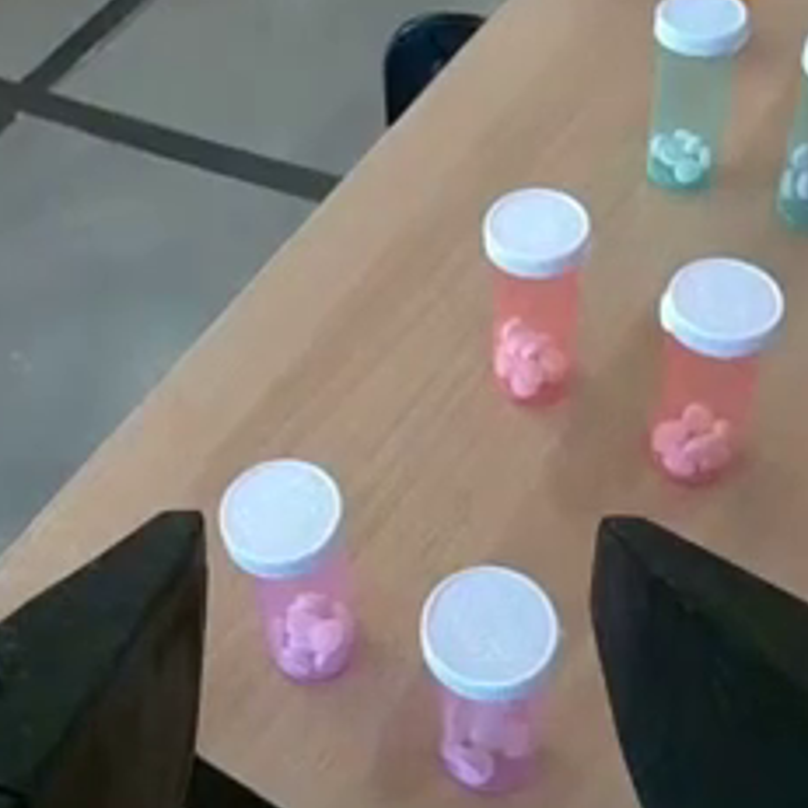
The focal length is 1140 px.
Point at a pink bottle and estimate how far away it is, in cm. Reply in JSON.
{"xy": [285, 498], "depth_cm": 24.2}
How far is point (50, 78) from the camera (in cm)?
224.9
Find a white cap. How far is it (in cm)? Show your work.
Location: (487, 613)
Edge pixels: (421, 634), (557, 634)
Span in the image = 557 - 421 = 136 px
Physical span ~ 2.6 cm
Depth = focal length * physical span / span in the image = 1140 * 2.6 / 136 = 21.8 cm
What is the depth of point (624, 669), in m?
0.098
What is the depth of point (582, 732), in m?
0.264
